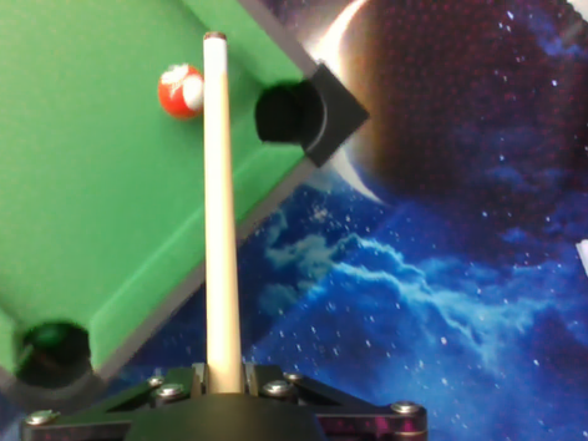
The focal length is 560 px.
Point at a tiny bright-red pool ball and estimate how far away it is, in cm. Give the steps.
Pixel: (178, 81)
Endpoints: (180, 65), (180, 118)
Span in the image = 118 - 65 = 53 px
Actual span ≈ 2.6 cm
Distance from the camera = focal length · actual span / span in the image = 560 · 2.6 / 53 = 27.5 cm
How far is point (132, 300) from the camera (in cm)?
28.9
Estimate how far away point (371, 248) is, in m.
0.37
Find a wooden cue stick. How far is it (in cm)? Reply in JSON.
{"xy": [223, 338], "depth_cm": 16.4}
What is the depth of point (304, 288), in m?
0.37
